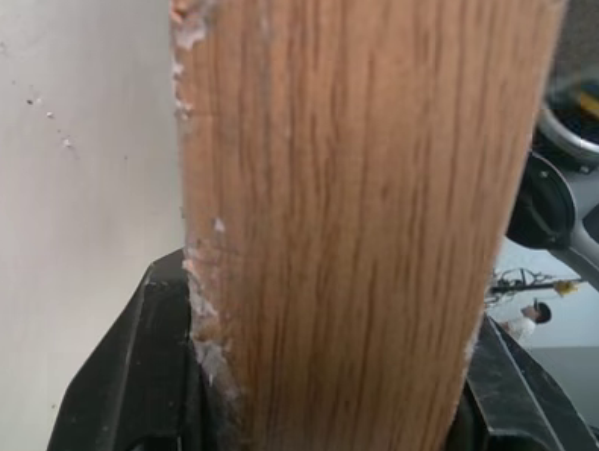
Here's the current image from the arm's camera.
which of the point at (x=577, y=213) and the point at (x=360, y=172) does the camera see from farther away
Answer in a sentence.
My answer is the point at (x=577, y=213).

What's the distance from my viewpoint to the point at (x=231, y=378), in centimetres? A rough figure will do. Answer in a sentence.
Its depth is about 6 cm.

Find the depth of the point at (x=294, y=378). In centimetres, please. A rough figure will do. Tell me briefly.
Roughly 6 cm from the viewpoint.

